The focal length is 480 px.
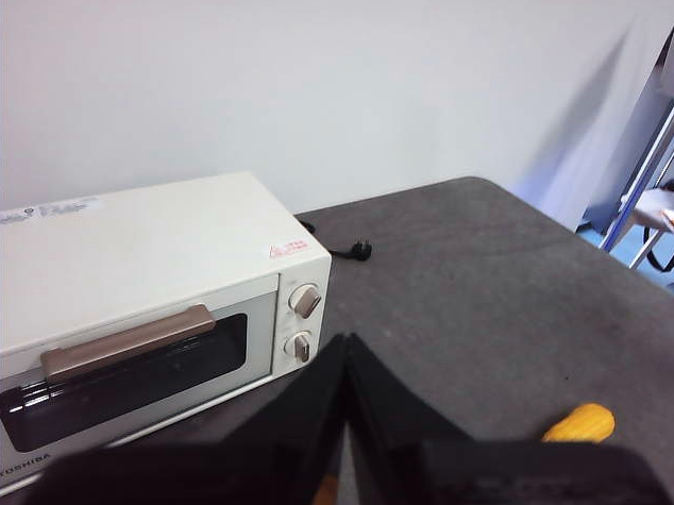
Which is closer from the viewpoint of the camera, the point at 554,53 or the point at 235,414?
the point at 235,414

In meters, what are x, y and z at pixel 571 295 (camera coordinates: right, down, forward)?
(0.416, 0.076, 0.854)

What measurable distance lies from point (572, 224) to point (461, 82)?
0.992 m

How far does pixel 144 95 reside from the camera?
68.5 centimetres

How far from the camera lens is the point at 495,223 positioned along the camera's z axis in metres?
1.028

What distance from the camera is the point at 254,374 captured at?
0.577 meters

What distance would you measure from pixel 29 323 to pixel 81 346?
4.5cm

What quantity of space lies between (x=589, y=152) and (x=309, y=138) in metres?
1.048

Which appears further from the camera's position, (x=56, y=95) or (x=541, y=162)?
(x=541, y=162)

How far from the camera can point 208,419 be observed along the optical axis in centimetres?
57.4

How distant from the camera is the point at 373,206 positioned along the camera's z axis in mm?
1026

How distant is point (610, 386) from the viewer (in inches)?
27.22

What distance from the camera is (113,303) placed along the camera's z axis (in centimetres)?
42.3

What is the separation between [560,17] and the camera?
3.470ft

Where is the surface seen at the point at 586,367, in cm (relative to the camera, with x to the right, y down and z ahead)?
(37.1, 17.1, 71.5)

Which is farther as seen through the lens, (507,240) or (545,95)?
(545,95)

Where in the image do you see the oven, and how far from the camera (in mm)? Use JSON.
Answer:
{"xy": [155, 284], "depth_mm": 448}

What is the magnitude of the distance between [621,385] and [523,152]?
765mm
